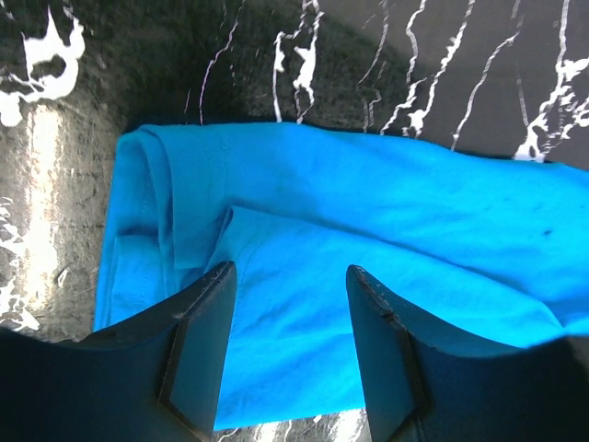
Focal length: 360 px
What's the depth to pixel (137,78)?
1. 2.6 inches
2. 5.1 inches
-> 2.
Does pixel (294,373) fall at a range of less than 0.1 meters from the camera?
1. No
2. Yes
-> 1.
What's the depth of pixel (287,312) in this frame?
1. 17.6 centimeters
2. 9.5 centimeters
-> 1.
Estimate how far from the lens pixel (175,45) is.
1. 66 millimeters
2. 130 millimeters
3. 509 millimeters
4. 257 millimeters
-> 2.
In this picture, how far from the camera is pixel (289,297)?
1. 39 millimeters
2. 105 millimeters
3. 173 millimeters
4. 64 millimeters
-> 3.
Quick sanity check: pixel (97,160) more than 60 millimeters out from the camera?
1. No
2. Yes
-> 2.
